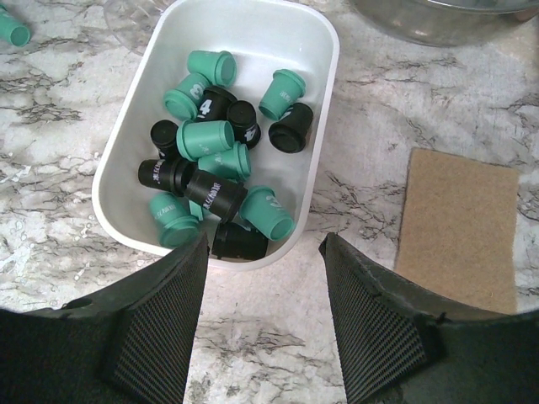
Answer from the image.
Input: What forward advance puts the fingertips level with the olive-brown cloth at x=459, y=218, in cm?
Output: 10.2 cm along the approach axis.
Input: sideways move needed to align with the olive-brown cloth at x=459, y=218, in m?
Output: From here, 0.178 m to the right.
